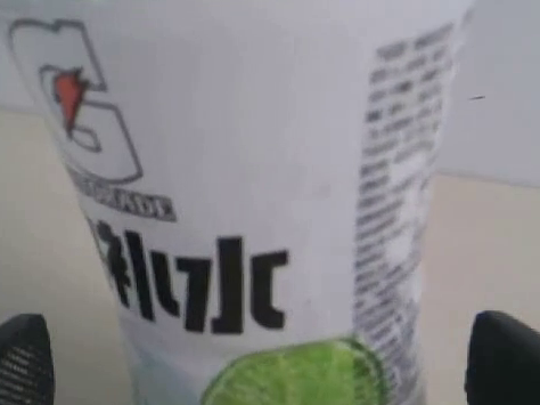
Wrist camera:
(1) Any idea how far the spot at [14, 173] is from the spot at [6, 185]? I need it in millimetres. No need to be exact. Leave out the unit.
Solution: 16
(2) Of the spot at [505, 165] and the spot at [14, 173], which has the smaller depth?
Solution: spot at [505, 165]
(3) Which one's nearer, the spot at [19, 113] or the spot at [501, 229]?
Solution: spot at [501, 229]
